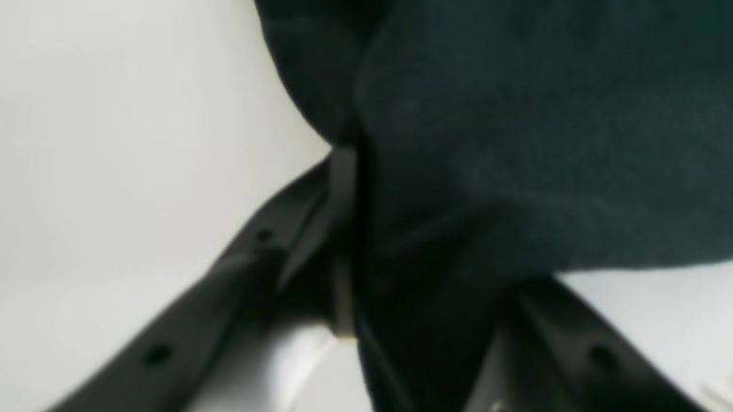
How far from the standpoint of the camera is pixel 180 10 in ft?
0.635

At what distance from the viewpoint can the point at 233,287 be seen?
7.5 centimetres

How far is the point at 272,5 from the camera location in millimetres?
162

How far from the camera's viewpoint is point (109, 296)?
0.206m

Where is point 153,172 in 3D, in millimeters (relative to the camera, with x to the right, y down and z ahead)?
(-81, -13, 201)

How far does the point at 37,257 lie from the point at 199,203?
0.062 m

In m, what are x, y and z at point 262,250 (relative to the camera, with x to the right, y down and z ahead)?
(-0.017, 0.007, 0.087)

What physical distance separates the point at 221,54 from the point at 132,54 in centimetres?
3.2

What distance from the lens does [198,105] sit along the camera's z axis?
200 millimetres

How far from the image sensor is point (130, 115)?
196 mm

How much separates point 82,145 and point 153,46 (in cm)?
4.5

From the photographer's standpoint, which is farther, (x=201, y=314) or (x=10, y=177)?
(x=10, y=177)

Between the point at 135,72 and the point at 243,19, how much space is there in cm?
4.4

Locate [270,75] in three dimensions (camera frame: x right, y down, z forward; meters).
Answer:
(-0.038, -0.051, 0.204)

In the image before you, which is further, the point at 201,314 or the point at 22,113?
the point at 22,113

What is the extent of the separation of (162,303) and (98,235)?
0.036 m

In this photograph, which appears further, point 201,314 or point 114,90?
point 114,90

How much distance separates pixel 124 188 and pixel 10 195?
0.039 meters

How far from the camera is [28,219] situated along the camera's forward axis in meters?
0.197

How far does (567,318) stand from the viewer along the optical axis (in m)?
0.072

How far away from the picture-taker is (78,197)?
0.198 metres
